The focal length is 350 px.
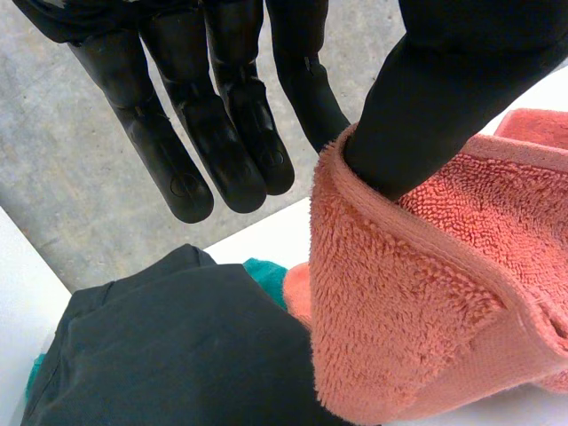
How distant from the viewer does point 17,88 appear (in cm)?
50.8

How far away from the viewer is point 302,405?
0.709ft

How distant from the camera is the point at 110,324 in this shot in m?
0.323

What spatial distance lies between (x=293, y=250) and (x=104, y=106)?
0.374 meters

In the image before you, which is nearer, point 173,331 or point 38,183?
point 173,331

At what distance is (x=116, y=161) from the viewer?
1.884ft

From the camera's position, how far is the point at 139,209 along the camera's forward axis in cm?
60.7

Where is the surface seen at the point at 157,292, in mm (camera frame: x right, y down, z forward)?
(-121, 72, 329)

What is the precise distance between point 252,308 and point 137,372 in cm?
9.6

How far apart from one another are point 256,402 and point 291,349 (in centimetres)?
4.2

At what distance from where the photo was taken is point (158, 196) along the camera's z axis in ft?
1.998

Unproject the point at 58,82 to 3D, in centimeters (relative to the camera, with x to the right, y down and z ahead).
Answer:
(-34.1, -20.2, 51.9)

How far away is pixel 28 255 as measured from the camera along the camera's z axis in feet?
1.781

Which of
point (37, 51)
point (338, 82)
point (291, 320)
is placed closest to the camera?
point (291, 320)

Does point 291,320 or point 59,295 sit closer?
point 291,320

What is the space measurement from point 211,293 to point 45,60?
0.461m

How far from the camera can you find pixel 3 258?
0.489 metres

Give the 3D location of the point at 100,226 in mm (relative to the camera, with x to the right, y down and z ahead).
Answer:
(-317, 18, 596)

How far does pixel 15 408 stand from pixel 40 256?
10.23 inches

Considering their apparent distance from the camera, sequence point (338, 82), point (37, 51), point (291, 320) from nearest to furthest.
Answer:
point (291, 320) < point (37, 51) < point (338, 82)

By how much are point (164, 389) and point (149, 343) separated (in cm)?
5.3

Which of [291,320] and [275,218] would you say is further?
[275,218]

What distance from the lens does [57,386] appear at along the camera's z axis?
312mm
